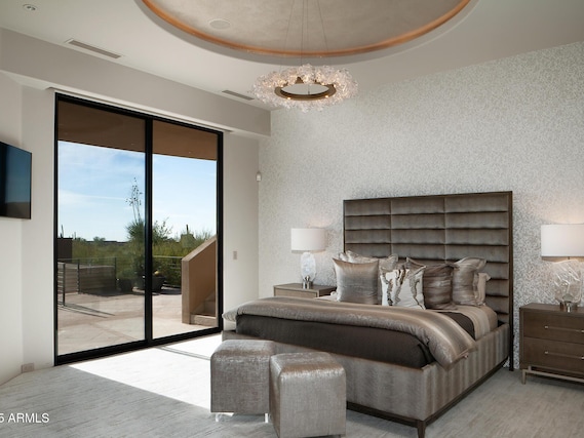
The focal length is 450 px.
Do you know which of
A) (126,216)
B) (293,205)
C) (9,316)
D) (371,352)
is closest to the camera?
(371,352)

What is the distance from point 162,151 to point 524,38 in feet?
13.4

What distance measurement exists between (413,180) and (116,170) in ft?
10.9

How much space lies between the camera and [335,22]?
4.01m

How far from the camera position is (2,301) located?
13.1ft

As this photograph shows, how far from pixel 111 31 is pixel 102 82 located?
2.63ft

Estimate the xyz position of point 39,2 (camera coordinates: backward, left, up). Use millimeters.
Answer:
(-3487, 1914, 1643)

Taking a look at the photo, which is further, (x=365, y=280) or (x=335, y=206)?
(x=335, y=206)

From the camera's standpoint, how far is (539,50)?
4.26 metres

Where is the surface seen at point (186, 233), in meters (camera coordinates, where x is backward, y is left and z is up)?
(-5.80, 1.34, -0.18)

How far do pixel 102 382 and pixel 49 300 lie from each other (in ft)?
3.38

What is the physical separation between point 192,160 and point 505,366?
171 inches

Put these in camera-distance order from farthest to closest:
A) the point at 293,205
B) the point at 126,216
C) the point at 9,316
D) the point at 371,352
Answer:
1. the point at 293,205
2. the point at 126,216
3. the point at 9,316
4. the point at 371,352

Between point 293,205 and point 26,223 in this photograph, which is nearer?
point 26,223

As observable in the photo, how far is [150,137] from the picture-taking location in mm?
5417

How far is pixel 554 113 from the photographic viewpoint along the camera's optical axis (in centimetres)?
416

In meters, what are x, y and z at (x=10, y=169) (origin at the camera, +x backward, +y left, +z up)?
(-3.95, 2.41, 0.42)

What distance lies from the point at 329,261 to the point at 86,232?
113 inches

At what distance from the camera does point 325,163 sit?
5.93 m

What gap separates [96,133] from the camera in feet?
16.2

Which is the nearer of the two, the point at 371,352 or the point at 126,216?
the point at 371,352

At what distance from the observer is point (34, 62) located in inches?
163

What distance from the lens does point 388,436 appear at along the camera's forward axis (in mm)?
2897
